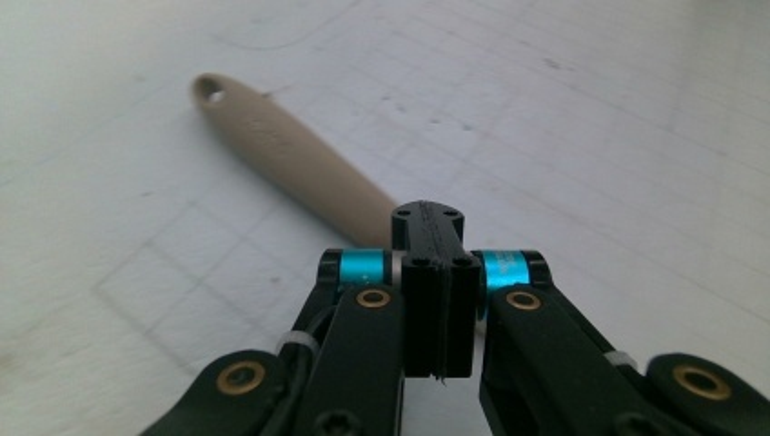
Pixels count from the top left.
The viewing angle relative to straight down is 33°.
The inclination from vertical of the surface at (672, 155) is 90°.
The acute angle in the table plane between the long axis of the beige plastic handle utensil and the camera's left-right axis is 43°.
